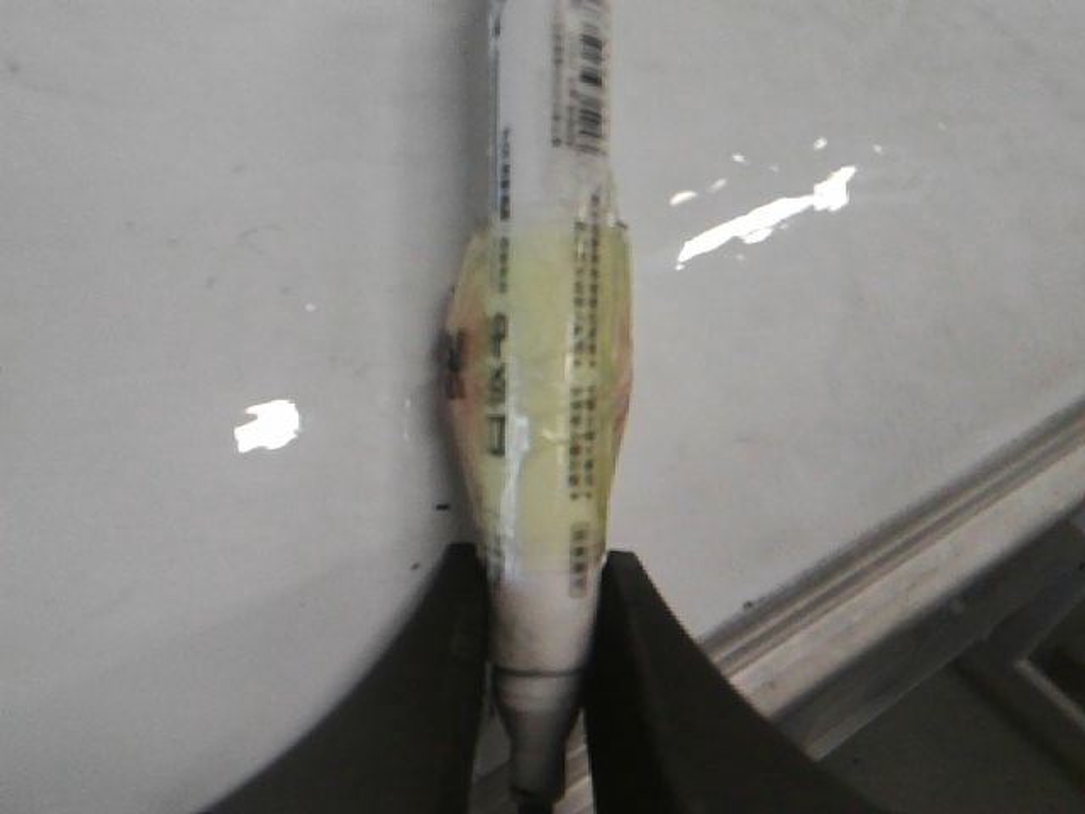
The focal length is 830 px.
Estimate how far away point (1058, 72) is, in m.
0.180
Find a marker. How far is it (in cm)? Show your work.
Position in the image: (536, 377)
Edges: (450, 401), (626, 401)
Size in pixels = 626 - 450 = 176 px
Physical size ~ 2.2 cm
Distance from the camera = focal length * physical size / size in pixels = 830 * 2.2 / 176 = 10.4 cm
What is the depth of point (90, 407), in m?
0.108
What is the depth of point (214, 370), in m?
0.114
